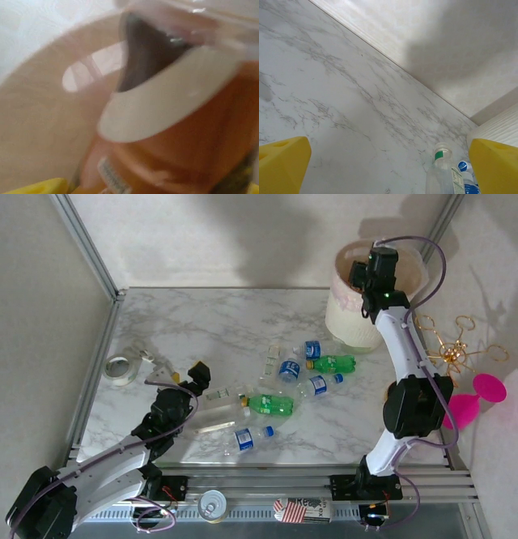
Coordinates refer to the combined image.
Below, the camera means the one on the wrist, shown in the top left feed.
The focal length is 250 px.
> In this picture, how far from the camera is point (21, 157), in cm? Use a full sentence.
In this image, the depth of point (21, 157) is roughly 17.5 centimetres.
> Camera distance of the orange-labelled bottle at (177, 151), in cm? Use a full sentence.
In this image, the depth of the orange-labelled bottle at (177, 151) is roughly 6.0 centimetres.
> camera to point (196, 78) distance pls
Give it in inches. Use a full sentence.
Point (196, 78) sits 2.4 inches from the camera.
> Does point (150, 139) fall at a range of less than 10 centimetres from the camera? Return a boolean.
True
